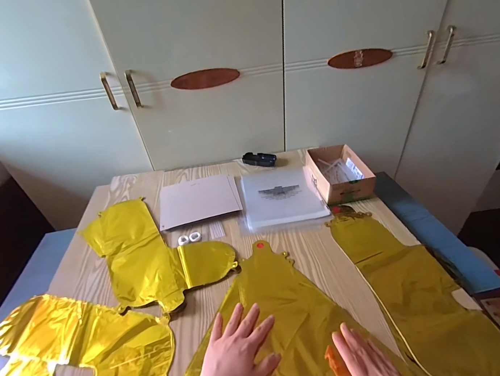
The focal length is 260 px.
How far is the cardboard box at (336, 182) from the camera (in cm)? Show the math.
Endpoints: (311, 175), (375, 175)
Actual size ≈ 17.4 cm
Apparent size = 375 - 311 = 64 px
Distance = focal length × actual size / apparent size = 260 × 17.4 / 64 = 70.7 cm
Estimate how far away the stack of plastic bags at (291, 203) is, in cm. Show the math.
Endpoints: (246, 224), (327, 206)
Actual size ≈ 22.9 cm
Apparent size = √((327 - 246)² + (224 - 206)²) = 83 px
Distance = focal length × actual size / apparent size = 260 × 22.9 / 83 = 71.7 cm
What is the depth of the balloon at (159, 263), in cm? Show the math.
Endpoints: (121, 309), (224, 242)
Actual size ≈ 29.0 cm
Apparent size = √((224 - 121)² + (309 - 242)²) = 123 px
Distance = focal length × actual size / apparent size = 260 × 29.0 / 123 = 61.3 cm
